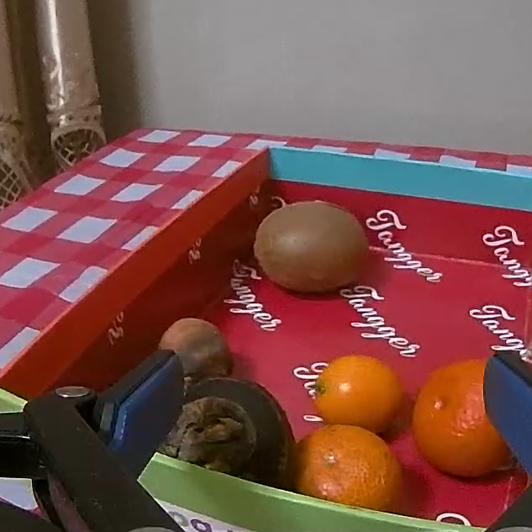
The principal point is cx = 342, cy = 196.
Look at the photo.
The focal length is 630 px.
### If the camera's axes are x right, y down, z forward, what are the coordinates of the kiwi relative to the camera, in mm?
[-13, 17, 312]

